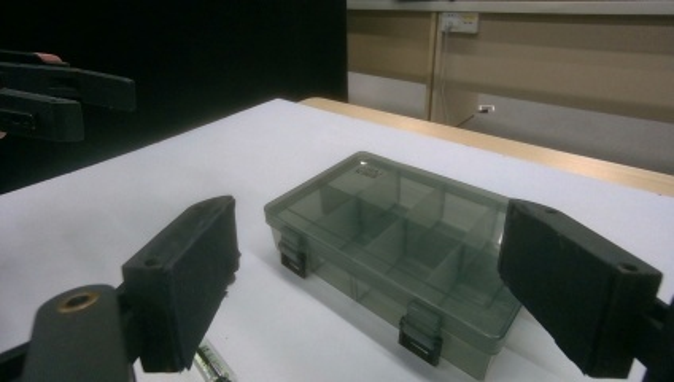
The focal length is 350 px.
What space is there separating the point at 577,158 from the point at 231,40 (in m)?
0.945

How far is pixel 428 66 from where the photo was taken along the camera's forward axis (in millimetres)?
1755

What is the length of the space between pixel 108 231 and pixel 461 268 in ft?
1.110

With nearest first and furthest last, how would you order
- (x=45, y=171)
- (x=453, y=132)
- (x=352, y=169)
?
1. (x=352, y=169)
2. (x=453, y=132)
3. (x=45, y=171)

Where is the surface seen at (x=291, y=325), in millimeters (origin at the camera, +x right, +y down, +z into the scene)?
(-32, 95, 244)

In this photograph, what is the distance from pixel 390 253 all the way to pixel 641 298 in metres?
0.209

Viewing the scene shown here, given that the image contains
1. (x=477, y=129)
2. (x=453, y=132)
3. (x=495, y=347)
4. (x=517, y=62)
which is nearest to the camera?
(x=495, y=347)

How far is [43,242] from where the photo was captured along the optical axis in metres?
0.339

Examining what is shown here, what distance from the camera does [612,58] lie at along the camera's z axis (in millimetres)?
1288

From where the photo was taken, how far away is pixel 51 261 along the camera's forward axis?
0.315 meters

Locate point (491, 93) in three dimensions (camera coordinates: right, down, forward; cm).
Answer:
(74.0, -46.5, 163.9)

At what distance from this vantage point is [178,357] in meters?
0.067

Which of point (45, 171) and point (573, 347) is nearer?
point (573, 347)

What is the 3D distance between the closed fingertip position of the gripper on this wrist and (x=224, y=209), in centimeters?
4.5

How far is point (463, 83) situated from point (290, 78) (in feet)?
3.016

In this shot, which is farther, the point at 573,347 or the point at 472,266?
the point at 472,266

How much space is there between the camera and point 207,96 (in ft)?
3.362

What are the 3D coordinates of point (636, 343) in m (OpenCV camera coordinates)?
(0.058, 0.029, 0.066)

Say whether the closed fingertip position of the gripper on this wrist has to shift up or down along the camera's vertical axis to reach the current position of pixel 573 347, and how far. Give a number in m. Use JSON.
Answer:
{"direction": "down", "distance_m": 0.027}

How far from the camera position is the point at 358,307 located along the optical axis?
0.827ft

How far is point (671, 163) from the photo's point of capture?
1642mm

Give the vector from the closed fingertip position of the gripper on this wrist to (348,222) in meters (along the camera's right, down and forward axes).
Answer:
(0.002, 0.021, 0.189)

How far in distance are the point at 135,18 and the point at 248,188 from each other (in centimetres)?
67.9

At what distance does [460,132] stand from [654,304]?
517 mm

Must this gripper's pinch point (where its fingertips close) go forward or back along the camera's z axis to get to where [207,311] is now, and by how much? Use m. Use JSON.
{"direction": "back", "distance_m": 0.036}

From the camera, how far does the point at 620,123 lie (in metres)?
2.051

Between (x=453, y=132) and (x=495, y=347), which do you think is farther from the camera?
(x=453, y=132)
